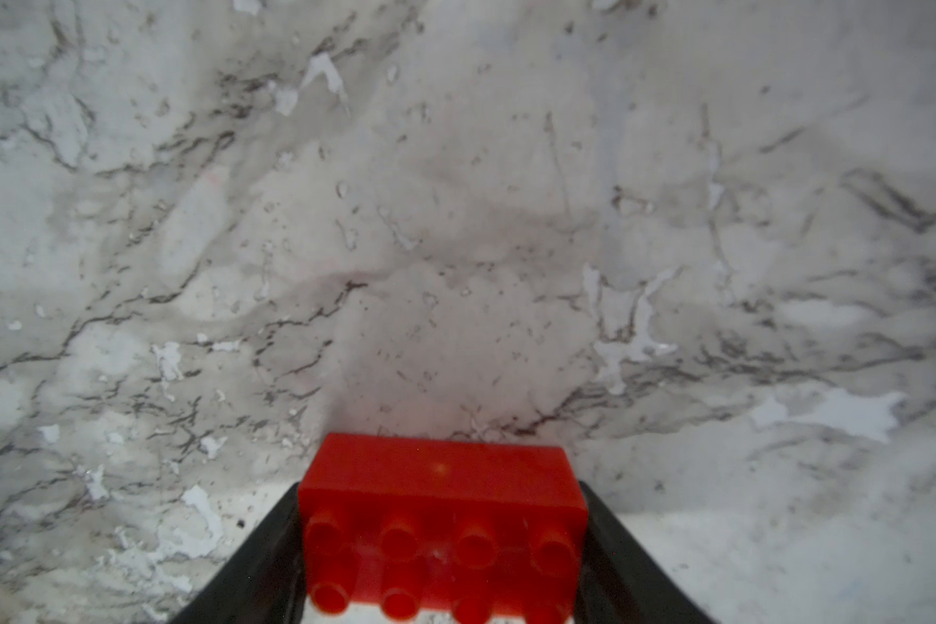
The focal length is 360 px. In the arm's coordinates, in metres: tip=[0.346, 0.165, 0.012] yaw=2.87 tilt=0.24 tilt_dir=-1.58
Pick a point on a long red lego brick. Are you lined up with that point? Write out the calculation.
Long red lego brick: pixel (440, 515)
Where the gripper would land: (430, 506)
Offset right in the image ~ 0.003 m
Offset up in the image ~ 0.010 m, after correcting for the viewing angle (in raw pixels, the point is below the landing spot)
Image right, in the arm's axes = (cos(yaw), sin(yaw)) = (cos(2.87), sin(2.87)) = (-0.963, 0.268)
Image up, in the arm's axes = (-sin(yaw), cos(yaw)) = (-0.268, -0.963)
Move = offset right * image right + offset up * image up = 0.003 * (-0.963, 0.268) + 0.010 * (-0.268, -0.963) = (-0.006, -0.009) m
Target = tip + move = (0.346, 0.165) + (-0.006, -0.009) = (0.340, 0.156) m
Distance to move = sqrt((-0.006)**2 + (-0.009)**2) = 0.011 m
Lined up (within 0.02 m)? 0.011 < 0.02, so yes
